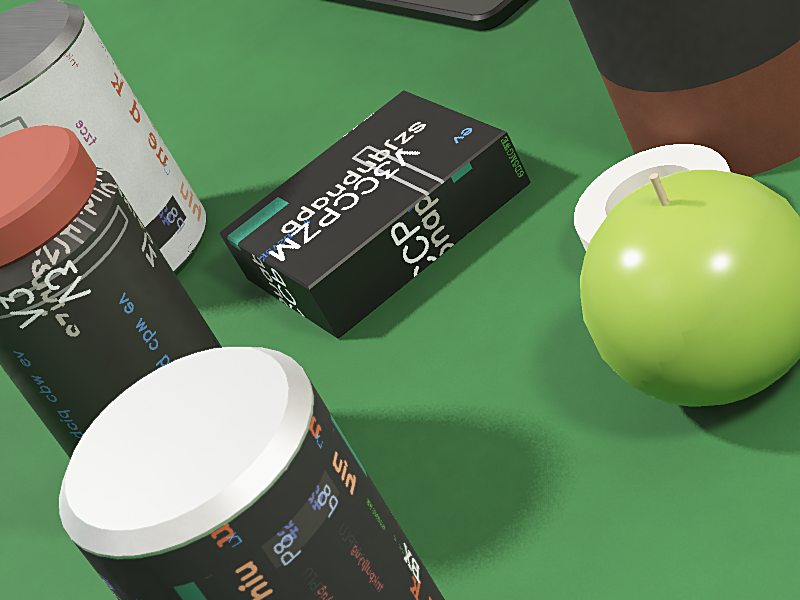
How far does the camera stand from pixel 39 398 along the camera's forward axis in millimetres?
539

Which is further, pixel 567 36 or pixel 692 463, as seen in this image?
pixel 567 36

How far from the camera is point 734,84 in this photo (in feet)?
1.873

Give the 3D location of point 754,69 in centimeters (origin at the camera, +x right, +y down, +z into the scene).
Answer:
(11.6, -7.6, 56.8)

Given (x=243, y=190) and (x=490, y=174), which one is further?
(x=243, y=190)

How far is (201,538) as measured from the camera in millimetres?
376

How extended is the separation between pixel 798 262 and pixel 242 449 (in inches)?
7.07

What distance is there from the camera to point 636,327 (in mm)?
482

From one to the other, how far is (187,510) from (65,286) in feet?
0.502

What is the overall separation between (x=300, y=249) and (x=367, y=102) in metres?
0.139

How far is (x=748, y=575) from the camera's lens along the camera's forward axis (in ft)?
1.509

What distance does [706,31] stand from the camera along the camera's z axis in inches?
22.02

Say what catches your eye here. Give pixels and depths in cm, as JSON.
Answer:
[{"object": "box", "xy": [375, 210], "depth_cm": 62.8}]

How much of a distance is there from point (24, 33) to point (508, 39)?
0.669 feet

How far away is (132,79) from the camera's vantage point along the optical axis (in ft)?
2.857

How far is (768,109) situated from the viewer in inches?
22.74

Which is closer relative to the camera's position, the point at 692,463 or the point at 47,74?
the point at 692,463

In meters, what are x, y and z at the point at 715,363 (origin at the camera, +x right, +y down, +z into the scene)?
(0.087, 0.018, 0.479)
